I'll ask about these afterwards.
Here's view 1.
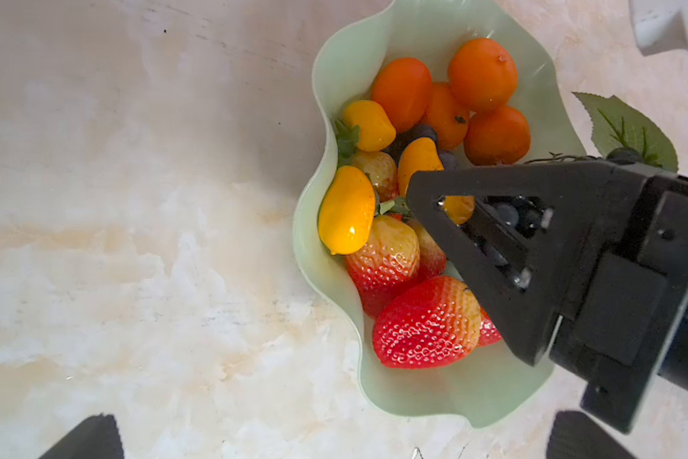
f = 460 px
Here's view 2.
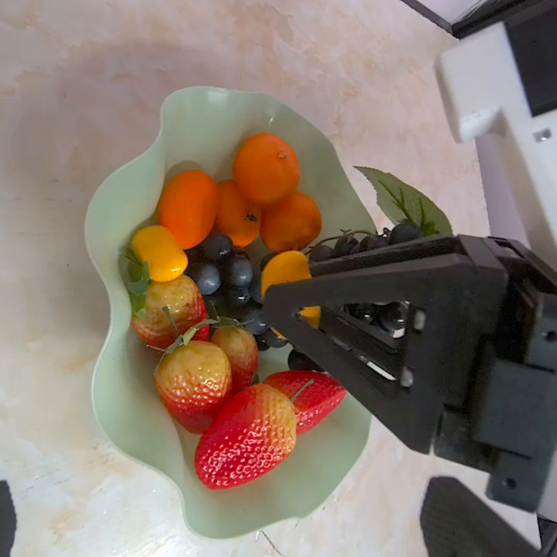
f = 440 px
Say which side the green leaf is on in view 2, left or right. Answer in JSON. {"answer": "right"}
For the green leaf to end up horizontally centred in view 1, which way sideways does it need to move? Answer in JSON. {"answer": "left"}
